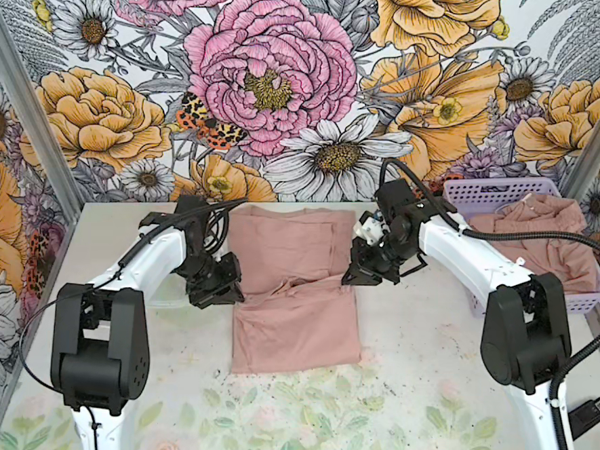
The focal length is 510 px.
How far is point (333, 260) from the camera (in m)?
1.120
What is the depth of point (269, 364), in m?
0.958
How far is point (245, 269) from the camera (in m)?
1.112
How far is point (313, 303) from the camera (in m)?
0.989
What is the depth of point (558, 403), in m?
0.632
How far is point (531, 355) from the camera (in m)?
0.633
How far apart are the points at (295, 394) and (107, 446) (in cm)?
40.3
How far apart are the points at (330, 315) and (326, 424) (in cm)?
19.9
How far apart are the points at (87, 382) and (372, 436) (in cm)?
51.2
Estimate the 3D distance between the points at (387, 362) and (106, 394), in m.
0.559
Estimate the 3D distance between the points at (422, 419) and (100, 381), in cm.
57.9
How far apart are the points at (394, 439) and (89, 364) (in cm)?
54.1
